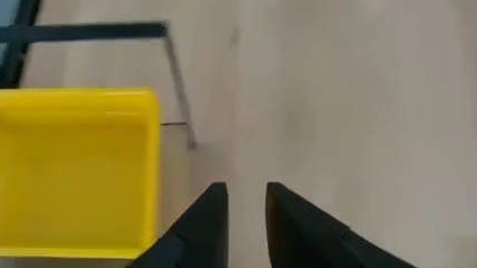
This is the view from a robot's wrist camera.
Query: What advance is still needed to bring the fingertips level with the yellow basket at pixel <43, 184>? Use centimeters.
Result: It's 17 cm.
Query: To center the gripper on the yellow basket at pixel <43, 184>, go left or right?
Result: That's left.
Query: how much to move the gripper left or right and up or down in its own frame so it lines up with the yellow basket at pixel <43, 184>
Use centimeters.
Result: Move 14 cm to the left and 8 cm down.
